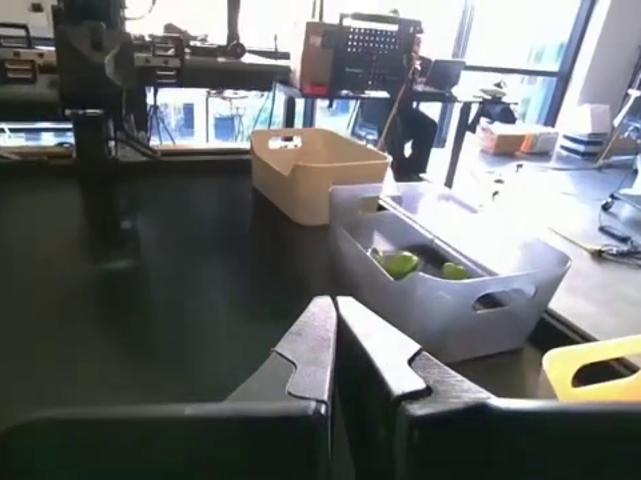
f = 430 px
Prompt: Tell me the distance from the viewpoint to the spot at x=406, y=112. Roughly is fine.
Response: 2.9 m

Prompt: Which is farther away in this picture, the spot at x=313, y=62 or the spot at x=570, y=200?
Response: The spot at x=570, y=200

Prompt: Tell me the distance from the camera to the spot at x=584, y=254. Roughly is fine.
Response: 2.7 m

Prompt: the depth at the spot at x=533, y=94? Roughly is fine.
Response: 4.5 m

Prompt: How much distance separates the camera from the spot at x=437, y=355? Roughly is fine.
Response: 0.3 m

